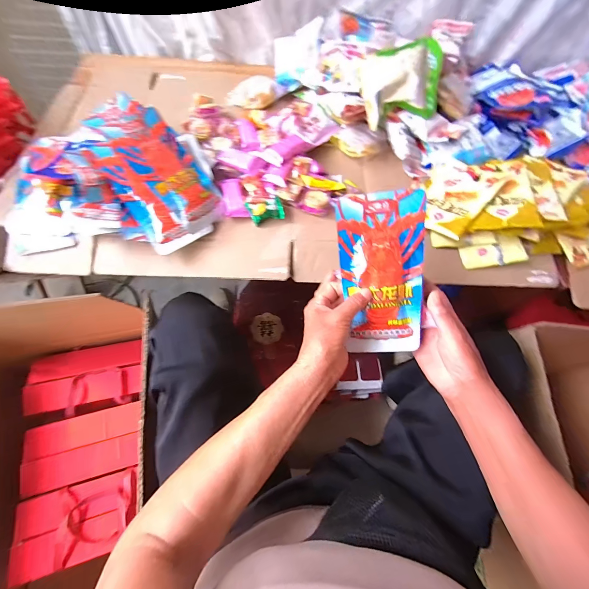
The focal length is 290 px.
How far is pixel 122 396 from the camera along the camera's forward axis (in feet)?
2.03

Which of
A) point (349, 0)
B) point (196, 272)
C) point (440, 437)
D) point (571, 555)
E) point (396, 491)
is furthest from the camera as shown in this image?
point (349, 0)

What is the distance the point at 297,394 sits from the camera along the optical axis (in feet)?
0.98

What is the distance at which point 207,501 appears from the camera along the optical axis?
0.25 metres

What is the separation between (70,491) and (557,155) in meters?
1.16

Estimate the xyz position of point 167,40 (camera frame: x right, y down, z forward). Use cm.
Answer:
(-30.9, -61.8, 69.6)

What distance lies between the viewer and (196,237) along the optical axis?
0.47 m

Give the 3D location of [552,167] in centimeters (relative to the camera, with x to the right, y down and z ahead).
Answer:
(48.1, -23.8, 53.4)

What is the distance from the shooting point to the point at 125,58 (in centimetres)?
68.3

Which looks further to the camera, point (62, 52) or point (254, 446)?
point (62, 52)

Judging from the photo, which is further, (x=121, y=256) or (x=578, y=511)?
(x=121, y=256)

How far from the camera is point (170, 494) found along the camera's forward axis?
0.26m

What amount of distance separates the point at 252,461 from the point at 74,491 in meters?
0.51

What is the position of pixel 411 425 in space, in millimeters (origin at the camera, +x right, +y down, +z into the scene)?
(177, 199, 432)

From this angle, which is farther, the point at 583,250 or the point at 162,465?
the point at 583,250

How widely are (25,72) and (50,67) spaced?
73 millimetres

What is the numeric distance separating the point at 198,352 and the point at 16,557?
511 mm

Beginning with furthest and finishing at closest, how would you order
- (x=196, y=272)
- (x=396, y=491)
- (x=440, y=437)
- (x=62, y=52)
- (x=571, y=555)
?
(x=62, y=52), (x=196, y=272), (x=440, y=437), (x=396, y=491), (x=571, y=555)

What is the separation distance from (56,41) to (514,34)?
114.8 cm

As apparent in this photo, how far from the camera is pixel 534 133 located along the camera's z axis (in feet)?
1.90

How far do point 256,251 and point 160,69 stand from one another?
1.851 ft

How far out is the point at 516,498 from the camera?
300 mm

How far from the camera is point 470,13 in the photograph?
0.63 m
